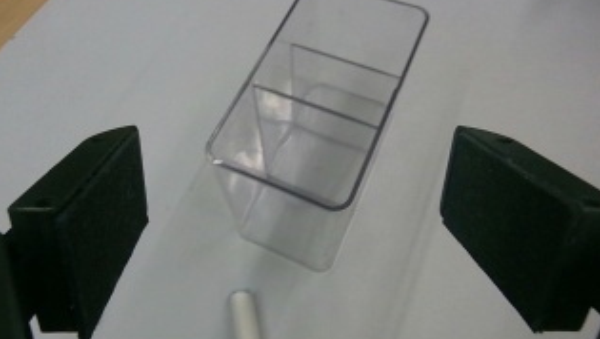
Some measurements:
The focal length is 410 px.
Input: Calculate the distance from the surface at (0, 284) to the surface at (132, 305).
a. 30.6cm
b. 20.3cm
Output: b
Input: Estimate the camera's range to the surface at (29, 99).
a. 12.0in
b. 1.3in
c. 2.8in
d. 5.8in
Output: a
